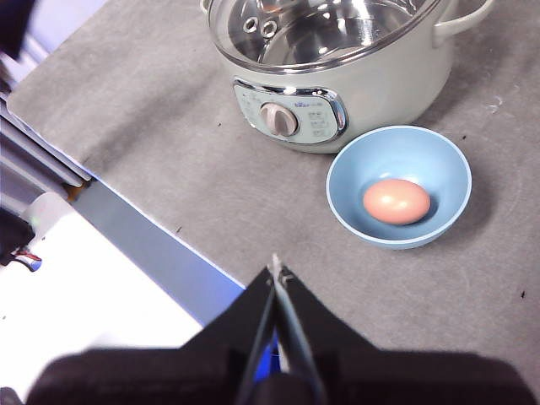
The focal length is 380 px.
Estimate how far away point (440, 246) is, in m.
0.35
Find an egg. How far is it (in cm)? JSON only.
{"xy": [396, 202], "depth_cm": 34.5}
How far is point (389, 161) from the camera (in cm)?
38.2
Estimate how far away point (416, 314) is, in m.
0.33
